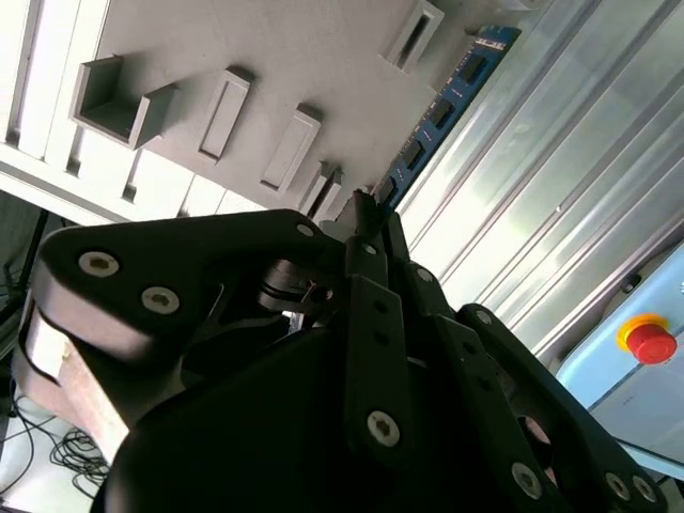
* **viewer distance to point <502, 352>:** 0.114 metres.
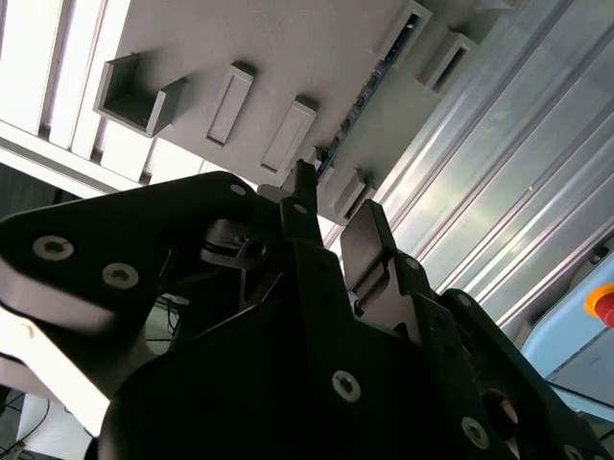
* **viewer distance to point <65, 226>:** 0.074 metres.
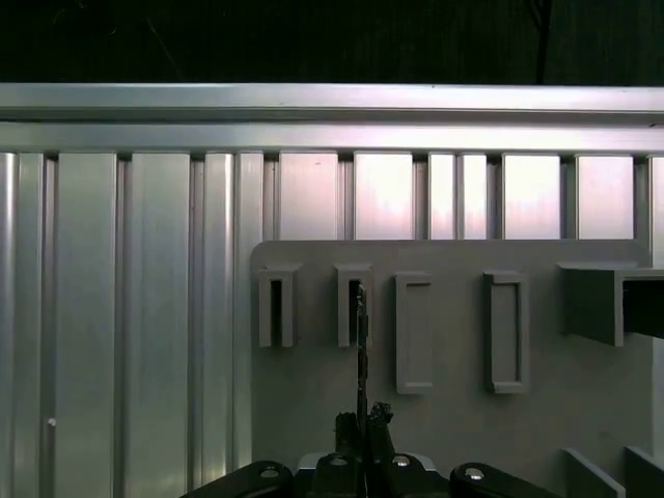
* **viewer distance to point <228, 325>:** 0.215 metres.
